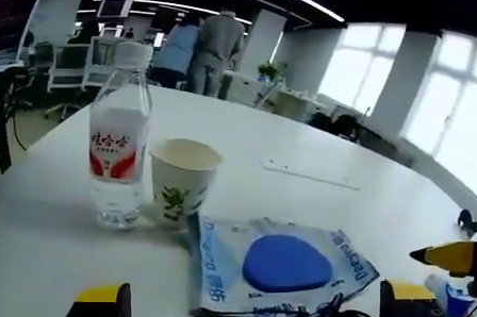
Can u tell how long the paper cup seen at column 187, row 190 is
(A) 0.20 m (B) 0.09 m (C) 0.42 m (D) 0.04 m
(B) 0.09 m
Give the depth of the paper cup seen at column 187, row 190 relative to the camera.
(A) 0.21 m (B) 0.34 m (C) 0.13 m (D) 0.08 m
(A) 0.21 m
